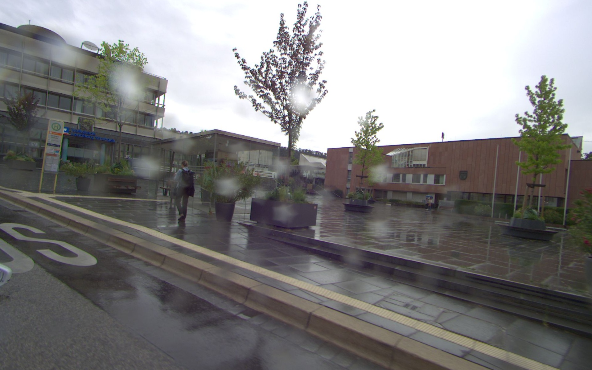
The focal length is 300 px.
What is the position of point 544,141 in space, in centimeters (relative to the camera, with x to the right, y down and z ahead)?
(1104, -220, 1361)

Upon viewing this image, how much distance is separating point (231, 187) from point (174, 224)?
1.82m

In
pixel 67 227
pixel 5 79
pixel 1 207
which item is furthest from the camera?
pixel 5 79

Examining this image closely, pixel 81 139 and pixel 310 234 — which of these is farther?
pixel 81 139

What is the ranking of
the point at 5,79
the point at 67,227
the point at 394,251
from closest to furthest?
the point at 394,251, the point at 67,227, the point at 5,79

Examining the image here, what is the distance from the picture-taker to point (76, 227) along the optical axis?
728cm

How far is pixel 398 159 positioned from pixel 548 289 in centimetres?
6876

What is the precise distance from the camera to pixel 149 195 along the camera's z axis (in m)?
16.4

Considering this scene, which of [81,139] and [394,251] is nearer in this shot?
[394,251]

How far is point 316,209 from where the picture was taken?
9.70 m

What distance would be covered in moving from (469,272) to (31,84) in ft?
157

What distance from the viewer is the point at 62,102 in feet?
139

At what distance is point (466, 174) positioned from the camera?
132ft

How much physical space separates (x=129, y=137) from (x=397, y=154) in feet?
167

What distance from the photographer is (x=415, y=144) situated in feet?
220

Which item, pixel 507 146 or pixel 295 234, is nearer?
pixel 295 234

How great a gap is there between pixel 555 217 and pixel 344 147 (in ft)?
117

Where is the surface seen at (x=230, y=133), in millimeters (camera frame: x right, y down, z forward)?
(-2536, -2171, 11552)

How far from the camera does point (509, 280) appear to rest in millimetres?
5191

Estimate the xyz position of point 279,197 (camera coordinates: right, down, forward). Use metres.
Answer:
(-0.51, 0.12, 8.96)

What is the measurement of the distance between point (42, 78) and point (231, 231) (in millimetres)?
43690

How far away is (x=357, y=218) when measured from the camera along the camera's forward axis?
822 inches

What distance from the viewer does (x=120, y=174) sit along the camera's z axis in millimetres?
15447
